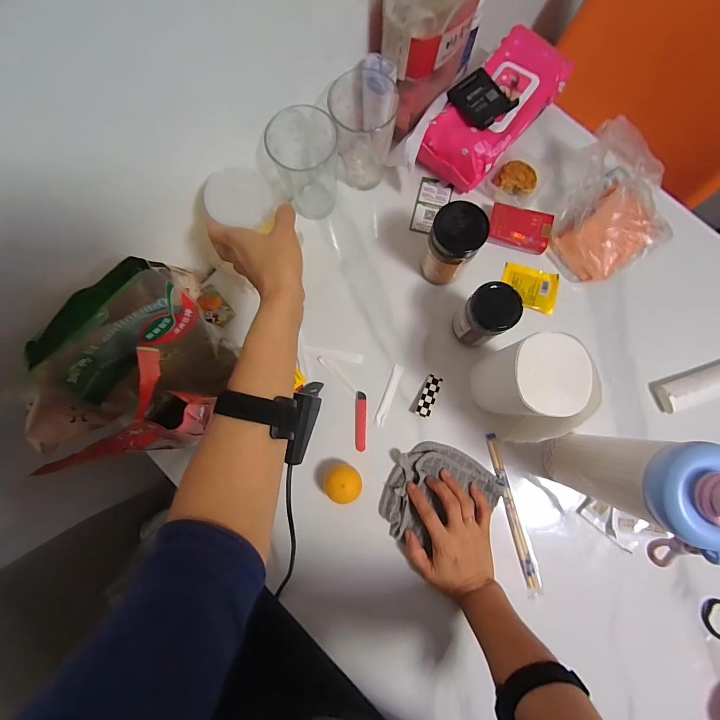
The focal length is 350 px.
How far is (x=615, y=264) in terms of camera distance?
49.0 cm

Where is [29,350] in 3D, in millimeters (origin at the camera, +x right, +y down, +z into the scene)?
(-297, -8, 318)

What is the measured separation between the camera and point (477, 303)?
408mm

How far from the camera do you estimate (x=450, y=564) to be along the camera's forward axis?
0.42 m

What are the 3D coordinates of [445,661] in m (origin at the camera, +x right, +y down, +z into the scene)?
(0.109, 0.383, 0.449)

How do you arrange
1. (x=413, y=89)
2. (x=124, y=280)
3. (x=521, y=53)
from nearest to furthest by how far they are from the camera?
(x=124, y=280), (x=413, y=89), (x=521, y=53)

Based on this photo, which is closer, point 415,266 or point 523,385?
point 523,385

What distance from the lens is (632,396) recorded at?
47.8 cm

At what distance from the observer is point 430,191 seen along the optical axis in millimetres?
536

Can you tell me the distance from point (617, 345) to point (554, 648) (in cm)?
40.4

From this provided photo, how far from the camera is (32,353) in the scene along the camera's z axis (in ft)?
1.05

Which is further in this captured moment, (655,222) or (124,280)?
(655,222)

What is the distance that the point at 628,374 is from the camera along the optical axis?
48.6 cm

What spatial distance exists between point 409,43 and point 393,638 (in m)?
0.72

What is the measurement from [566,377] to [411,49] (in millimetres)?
406

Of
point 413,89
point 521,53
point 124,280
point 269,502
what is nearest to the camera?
point 269,502

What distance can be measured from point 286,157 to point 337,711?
0.69m

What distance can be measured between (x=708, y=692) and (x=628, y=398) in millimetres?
368

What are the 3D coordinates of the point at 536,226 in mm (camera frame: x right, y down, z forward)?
(251, -189, 500)

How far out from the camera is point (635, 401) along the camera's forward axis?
18.72 inches

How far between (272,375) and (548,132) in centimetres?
56.2

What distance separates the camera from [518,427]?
47.3 cm
